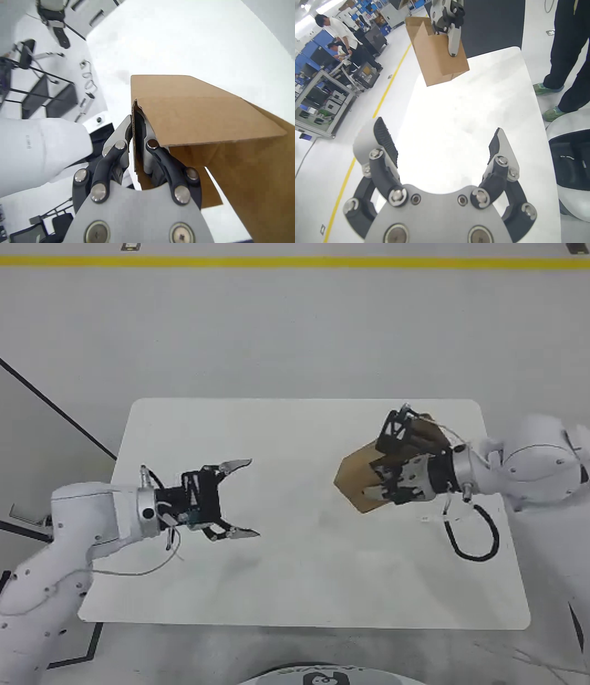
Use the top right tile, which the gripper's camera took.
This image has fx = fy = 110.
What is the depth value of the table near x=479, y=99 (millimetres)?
464 mm
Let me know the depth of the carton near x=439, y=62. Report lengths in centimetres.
22.1 cm
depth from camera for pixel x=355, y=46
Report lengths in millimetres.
2312 mm
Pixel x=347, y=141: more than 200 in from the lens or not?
no
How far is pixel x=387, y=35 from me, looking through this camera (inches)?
189.0 in
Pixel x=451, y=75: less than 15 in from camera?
yes
